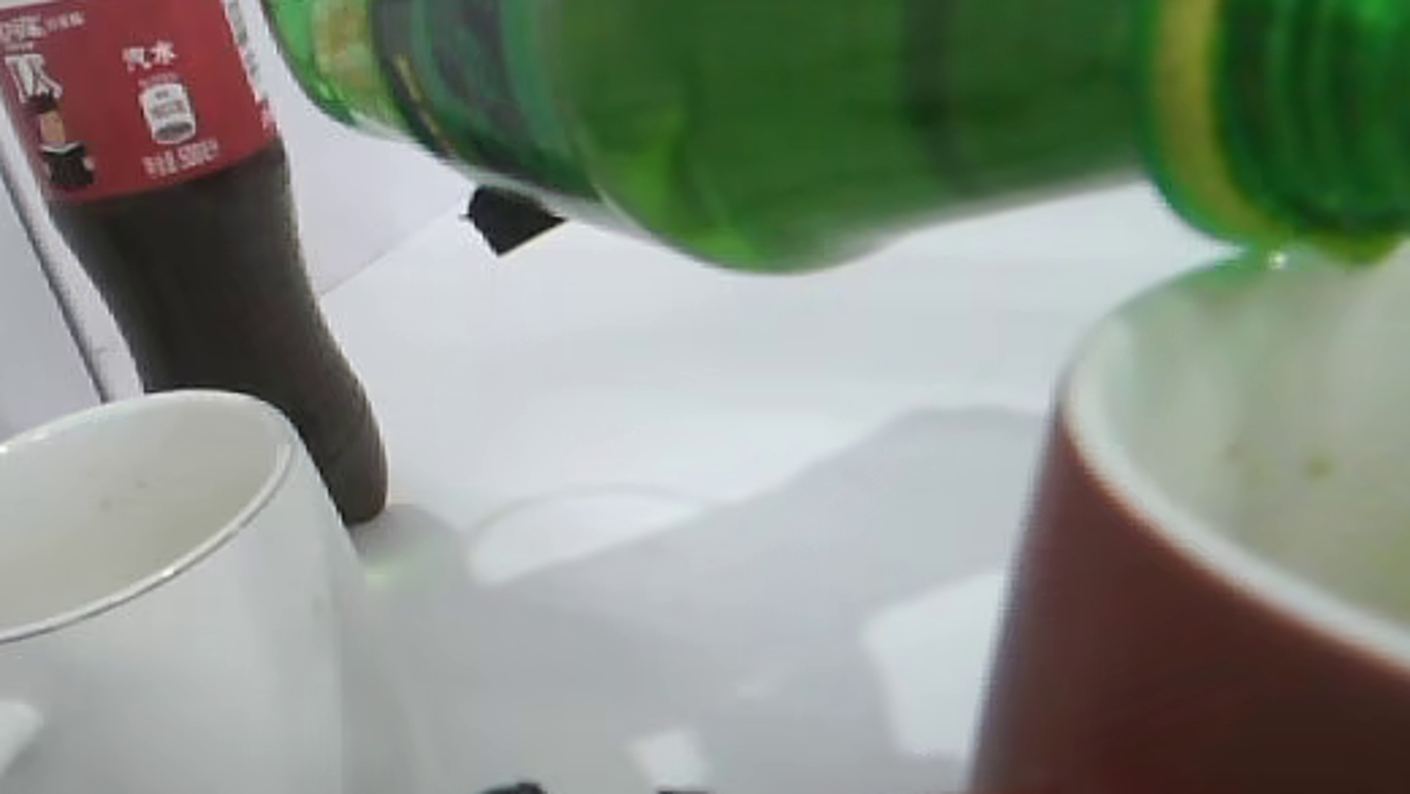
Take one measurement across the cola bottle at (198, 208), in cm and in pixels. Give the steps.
Actual size: about 5.7 cm
Edge pixels: (78, 258), (289, 171)
Apparent size = sqrt((289 - 78)^2 + (258 - 171)^2) = 228 px
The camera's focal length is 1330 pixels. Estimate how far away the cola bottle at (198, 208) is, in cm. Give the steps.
Distance from the camera = focal length * actual size / apparent size = 1330 * 5.7 / 228 = 33.2 cm
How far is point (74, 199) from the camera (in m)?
0.324
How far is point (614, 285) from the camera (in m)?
0.504
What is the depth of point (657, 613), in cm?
32.1
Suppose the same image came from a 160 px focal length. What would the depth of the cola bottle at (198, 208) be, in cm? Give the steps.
Distance from the camera = focal length * actual size / apparent size = 160 * 5.7 / 228 = 4.0 cm
